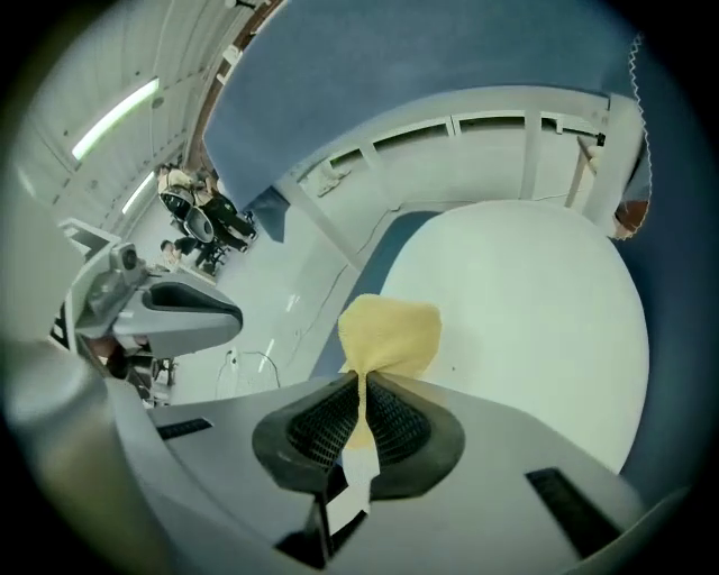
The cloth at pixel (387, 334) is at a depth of 4.6 inches.
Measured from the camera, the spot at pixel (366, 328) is 4.6 inches away.
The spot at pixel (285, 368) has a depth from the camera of 32.5 inches.
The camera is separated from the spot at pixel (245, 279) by 66.5 inches.
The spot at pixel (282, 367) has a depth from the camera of 33.1 inches.
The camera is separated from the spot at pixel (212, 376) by 45.0 inches.
